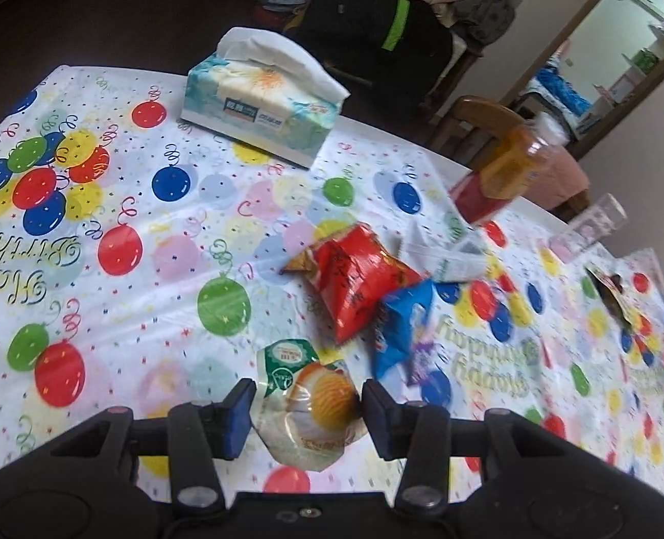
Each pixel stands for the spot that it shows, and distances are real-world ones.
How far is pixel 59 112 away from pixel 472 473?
1.908 ft

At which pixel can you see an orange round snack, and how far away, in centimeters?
(313, 405), 13.2 centimeters

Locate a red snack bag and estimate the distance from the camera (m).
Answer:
(355, 272), 0.299 m

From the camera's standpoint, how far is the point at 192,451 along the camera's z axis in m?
0.071

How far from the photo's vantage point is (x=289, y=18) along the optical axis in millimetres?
1951

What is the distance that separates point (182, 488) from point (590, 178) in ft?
4.460

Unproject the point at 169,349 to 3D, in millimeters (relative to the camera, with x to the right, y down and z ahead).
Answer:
(-122, 59, 263)

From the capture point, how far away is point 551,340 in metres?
0.460

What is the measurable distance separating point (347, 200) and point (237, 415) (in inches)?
13.08

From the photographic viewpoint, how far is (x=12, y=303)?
22.0 centimetres

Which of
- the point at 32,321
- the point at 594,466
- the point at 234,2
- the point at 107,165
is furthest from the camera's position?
the point at 234,2

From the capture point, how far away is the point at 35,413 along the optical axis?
194 mm

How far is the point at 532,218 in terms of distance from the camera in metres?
0.597

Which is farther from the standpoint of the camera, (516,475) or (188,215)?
(188,215)

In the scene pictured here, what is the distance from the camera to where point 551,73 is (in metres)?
2.981

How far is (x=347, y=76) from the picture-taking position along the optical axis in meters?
1.789

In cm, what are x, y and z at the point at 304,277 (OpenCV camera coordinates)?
(-2.5, 0.7, 34.5)

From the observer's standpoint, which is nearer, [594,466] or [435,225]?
[594,466]

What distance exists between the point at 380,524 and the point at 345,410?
0.278 feet
